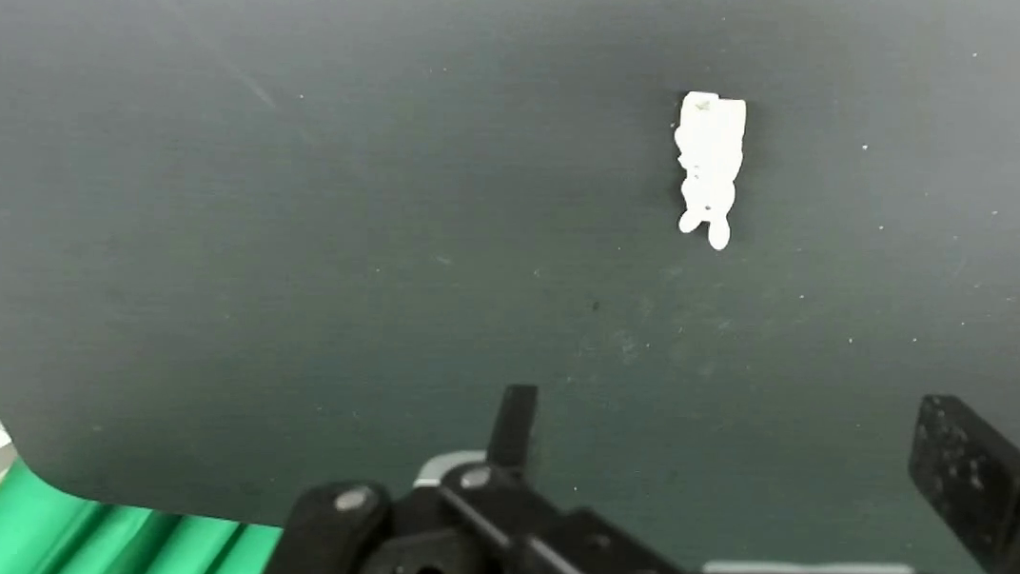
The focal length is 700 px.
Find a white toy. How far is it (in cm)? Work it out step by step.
Location: (712, 117)
Endpoints: (701, 223), (713, 93)
Size in the image = √((713 − 701)² + (223 − 93)²) = 131 px
Real size ≈ 7.9 cm
Depth = focal length × real size ÷ size in the image = 700 × 7.9 ÷ 131 = 42.2 cm
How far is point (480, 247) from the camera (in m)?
0.507
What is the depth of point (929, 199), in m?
0.457
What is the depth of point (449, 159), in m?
0.468
